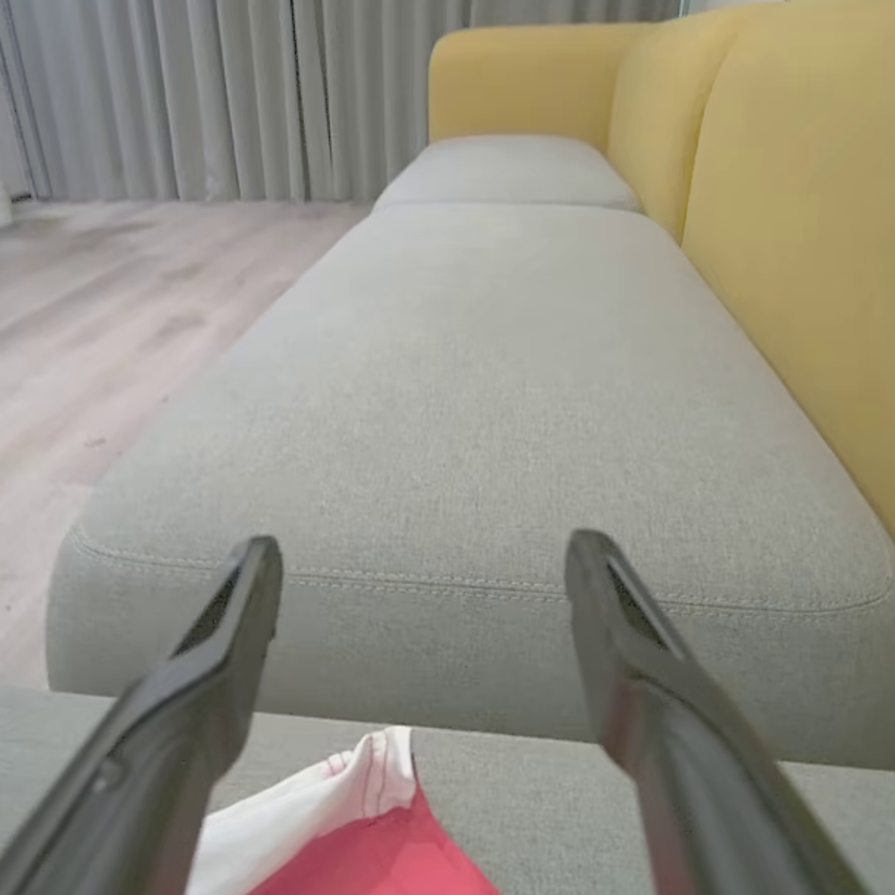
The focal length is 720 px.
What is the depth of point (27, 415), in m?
1.404
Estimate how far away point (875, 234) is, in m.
0.587
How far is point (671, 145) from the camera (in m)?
1.322
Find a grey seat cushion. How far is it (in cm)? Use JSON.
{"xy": [501, 386], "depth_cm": 57.7}
